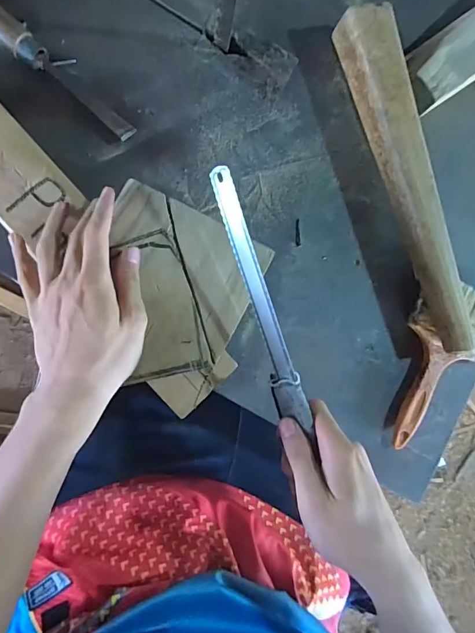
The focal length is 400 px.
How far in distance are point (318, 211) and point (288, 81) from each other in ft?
0.48

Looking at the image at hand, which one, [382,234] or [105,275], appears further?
[382,234]

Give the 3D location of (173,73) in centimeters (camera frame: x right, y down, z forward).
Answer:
(-6.6, -25.1, 40.4)

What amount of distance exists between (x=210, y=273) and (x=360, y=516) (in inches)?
8.60

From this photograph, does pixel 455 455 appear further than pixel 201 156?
Yes

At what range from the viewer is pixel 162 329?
1.122 ft

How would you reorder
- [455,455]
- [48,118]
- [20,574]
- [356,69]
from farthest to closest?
1. [455,455]
2. [356,69]
3. [48,118]
4. [20,574]

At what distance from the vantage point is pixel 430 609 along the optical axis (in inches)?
12.00

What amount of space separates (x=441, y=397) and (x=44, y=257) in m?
0.42

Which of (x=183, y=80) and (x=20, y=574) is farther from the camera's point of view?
(x=183, y=80)

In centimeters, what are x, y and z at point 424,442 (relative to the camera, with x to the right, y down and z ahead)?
(19.6, 13.2, 44.7)

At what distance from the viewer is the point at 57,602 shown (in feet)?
1.12

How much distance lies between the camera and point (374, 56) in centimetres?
40.1

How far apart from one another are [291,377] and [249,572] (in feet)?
0.63

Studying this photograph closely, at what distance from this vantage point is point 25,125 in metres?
0.36

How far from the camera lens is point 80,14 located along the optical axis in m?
0.39

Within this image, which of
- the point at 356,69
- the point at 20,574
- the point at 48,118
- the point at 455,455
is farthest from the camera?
the point at 455,455

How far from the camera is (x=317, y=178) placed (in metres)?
0.44

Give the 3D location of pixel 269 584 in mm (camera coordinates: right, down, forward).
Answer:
(28, 245, 384)

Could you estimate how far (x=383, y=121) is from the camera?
0.41 meters

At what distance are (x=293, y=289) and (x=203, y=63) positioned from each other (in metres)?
0.26

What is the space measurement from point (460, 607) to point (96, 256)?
157.5 cm

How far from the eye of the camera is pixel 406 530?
1.27 metres
